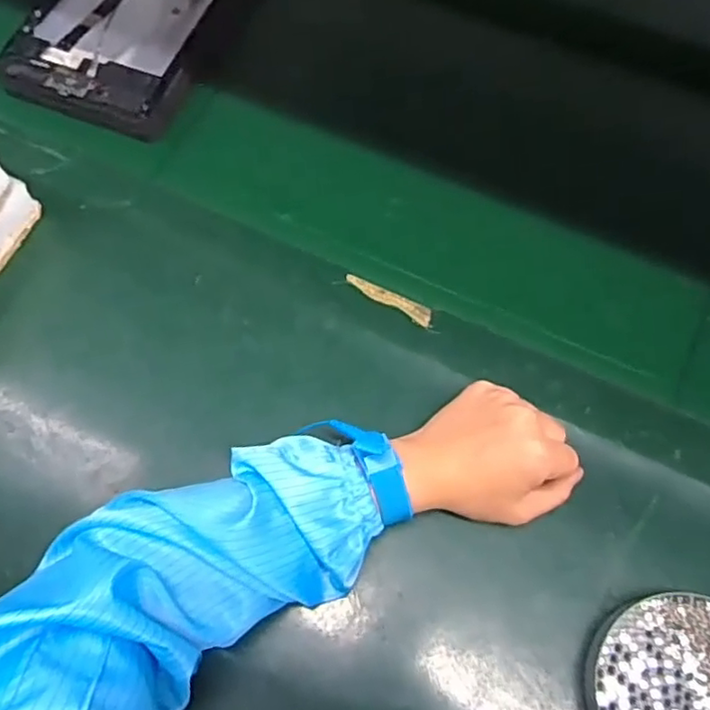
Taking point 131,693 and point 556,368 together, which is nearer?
point 131,693

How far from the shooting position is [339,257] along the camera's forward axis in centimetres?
49.0

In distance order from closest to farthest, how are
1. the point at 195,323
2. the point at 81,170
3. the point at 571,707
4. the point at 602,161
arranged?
the point at 571,707
the point at 195,323
the point at 81,170
the point at 602,161

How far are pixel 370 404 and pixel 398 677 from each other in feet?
0.588

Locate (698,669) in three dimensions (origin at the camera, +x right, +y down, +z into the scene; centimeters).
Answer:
(20.2, 18.5, 35.9)

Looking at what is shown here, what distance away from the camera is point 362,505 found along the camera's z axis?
0.365 meters

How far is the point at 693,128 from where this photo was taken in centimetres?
61.5

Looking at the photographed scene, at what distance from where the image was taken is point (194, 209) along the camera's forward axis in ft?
1.689

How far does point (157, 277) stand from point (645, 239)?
0.520 m

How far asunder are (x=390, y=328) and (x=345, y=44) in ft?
1.376

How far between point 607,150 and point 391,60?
258 mm

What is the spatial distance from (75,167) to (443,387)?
0.349 meters

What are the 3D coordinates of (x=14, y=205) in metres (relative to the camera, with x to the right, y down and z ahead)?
(-0.259, -0.112, 0.483)

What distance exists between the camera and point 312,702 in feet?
1.211

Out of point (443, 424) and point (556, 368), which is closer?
point (443, 424)

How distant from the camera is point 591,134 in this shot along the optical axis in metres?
0.683

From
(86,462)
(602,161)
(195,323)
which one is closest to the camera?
(86,462)

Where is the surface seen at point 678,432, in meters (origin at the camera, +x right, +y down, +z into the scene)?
(0.226, 0.055, 0.437)

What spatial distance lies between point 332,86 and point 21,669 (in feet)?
2.196

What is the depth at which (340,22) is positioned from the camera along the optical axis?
71.2 centimetres

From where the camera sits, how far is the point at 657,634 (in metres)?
0.367

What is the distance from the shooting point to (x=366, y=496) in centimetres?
36.7

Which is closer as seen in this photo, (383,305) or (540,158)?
(383,305)
